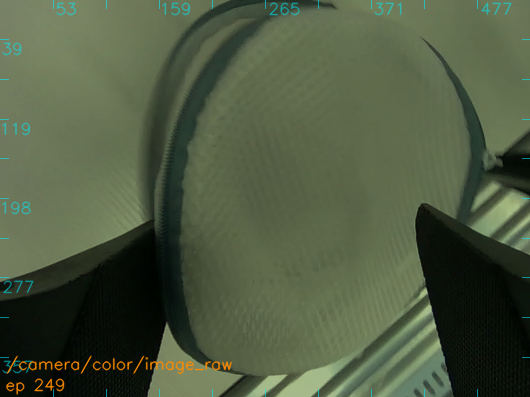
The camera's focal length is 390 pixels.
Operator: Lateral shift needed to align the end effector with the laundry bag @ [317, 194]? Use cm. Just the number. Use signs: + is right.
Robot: +0.7
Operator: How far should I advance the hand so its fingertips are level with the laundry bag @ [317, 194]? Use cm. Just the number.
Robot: 0.6
